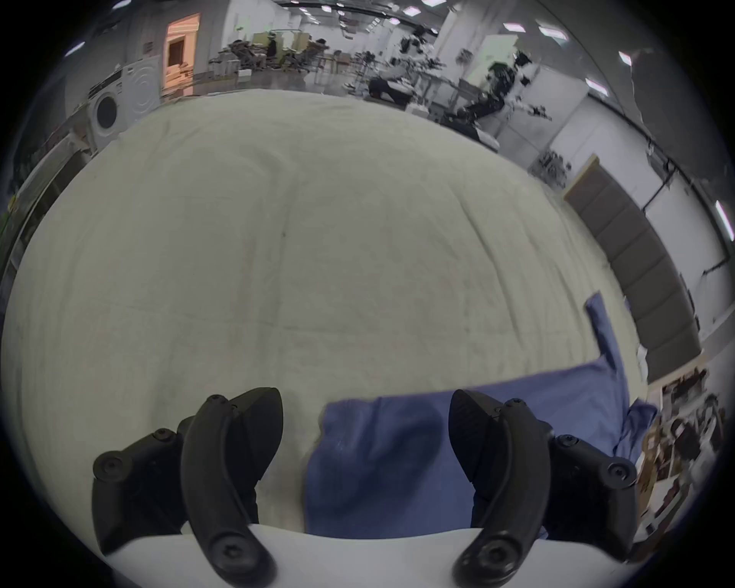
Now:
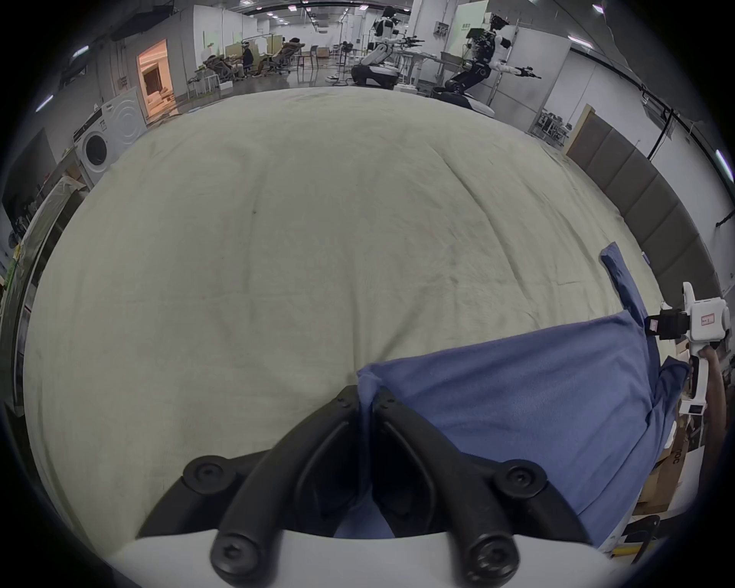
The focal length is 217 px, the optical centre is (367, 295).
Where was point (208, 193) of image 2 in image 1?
[229, 198]
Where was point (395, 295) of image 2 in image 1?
[418, 342]
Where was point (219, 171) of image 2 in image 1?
[241, 174]
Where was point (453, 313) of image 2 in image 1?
[464, 360]
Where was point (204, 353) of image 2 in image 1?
[228, 382]
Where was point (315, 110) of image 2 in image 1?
[339, 126]
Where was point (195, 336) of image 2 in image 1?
[217, 363]
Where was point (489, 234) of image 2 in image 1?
[496, 286]
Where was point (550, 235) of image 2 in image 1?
[545, 287]
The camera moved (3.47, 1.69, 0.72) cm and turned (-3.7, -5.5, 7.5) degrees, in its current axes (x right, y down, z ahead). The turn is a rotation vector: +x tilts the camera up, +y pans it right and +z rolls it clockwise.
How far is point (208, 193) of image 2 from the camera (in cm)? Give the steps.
In image 1: (229, 198)
Lens distortion: too large to triangulate
Depth ≈ 16.4 cm
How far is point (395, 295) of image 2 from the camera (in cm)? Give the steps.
In image 1: (418, 342)
Lens distortion: small
With the camera's turn undone = (418, 342) rotated by (3.7, 5.5, -7.5) degrees = (445, 320)
Shift in x = 445 - 395 = 50 px
Pixels from centre = 445 - 367 = 78 px
Depth = (focal length * move right - pixels from centre * move ahead) / shift = (217 * 3.47 - 78 * 0.72) / 50 = (752.99 - 56.16) / 50 = 696.83 / 50 = 13.9 cm
